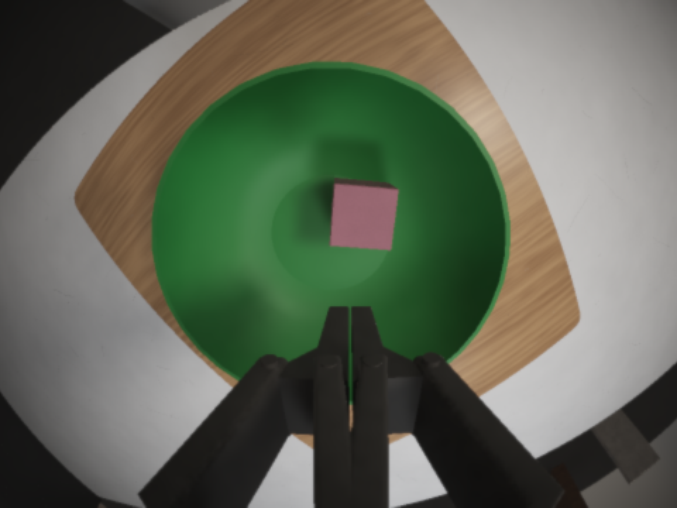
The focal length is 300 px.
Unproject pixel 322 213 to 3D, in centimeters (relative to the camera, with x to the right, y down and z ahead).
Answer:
(-1.0, -2.4, 18.4)

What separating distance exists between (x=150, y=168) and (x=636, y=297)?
466 mm

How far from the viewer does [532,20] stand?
0.457 feet

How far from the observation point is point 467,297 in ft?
0.529

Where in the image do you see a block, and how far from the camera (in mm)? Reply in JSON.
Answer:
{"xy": [363, 213], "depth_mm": 149}

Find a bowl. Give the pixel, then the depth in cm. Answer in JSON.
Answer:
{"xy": [275, 218], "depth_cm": 18.4}

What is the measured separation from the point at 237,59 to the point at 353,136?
3.52 inches

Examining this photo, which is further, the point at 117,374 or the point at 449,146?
the point at 117,374

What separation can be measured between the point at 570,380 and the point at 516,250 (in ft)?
0.644

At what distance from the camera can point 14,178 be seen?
0.170 meters

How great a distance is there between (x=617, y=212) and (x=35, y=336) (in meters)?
0.629

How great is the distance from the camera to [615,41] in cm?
13.4

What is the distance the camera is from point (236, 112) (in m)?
0.125

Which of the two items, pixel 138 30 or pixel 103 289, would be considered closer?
pixel 103 289

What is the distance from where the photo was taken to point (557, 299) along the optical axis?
211 mm

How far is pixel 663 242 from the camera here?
0.636 ft

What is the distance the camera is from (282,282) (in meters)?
0.197

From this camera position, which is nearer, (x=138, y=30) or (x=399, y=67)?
(x=399, y=67)

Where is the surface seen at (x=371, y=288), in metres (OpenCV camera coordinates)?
(0.022, 0.023, 0.199)
